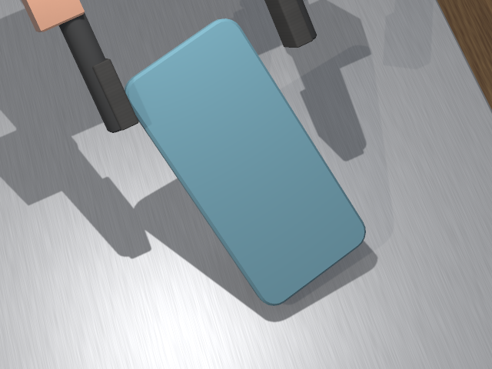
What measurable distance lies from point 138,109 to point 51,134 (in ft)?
0.419

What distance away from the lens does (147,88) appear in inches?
22.26

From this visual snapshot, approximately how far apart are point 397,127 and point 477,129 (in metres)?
0.050

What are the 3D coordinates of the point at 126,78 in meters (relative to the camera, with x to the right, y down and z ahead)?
(-0.077, -0.068, 0.699)

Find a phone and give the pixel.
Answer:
(246, 161)

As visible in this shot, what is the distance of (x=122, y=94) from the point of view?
1.818ft

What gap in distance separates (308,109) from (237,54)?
0.120 meters

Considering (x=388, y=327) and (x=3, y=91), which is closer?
(x=388, y=327)

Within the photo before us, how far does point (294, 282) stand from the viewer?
60.3cm

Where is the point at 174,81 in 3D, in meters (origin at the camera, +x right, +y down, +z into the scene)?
(-0.037, -0.054, 0.569)

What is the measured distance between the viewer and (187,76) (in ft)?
1.872

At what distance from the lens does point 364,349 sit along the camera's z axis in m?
0.602

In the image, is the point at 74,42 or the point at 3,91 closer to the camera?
the point at 74,42

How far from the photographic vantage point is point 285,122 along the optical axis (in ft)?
1.933

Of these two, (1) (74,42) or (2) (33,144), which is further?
(2) (33,144)

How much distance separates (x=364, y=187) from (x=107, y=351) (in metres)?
0.183

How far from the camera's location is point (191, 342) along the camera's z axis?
60.4cm

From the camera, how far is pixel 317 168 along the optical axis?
598mm
